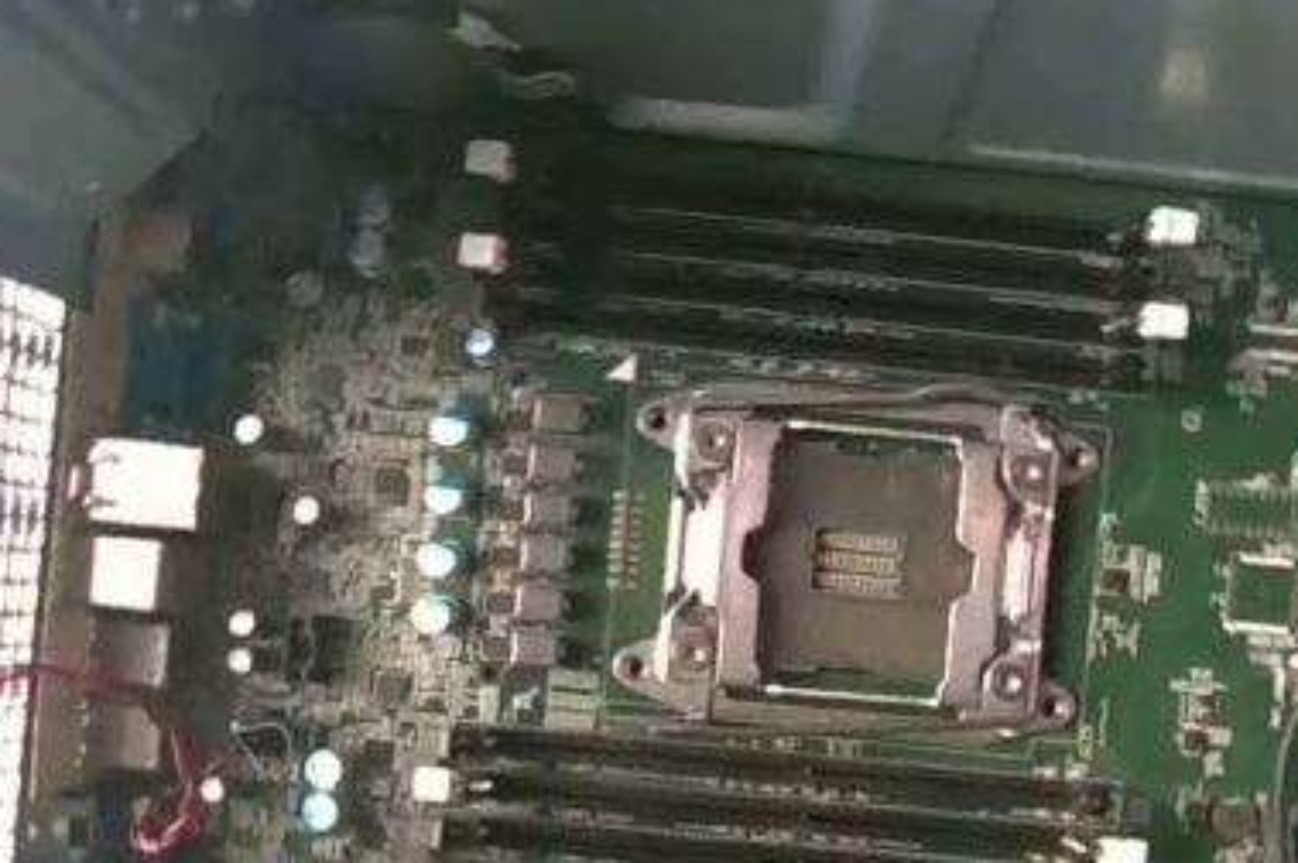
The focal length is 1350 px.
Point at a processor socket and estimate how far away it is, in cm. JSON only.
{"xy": [861, 539], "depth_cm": 30.2}
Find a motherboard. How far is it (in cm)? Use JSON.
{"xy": [779, 583], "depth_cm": 30.0}
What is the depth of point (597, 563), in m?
0.303
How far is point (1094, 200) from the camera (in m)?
0.302
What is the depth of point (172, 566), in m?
0.283
